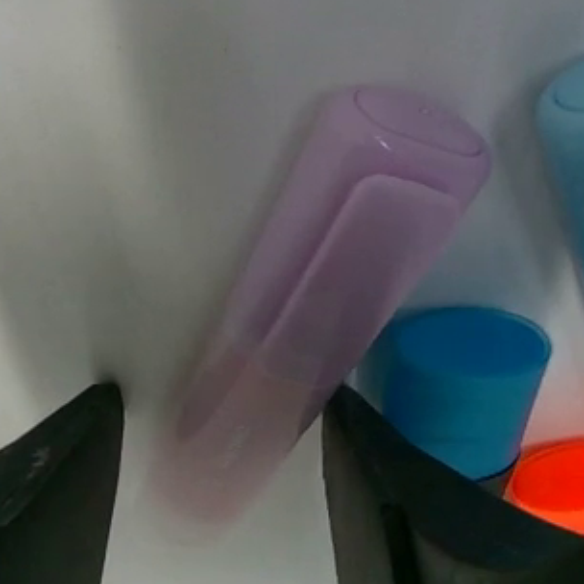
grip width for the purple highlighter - 2.3 cm.
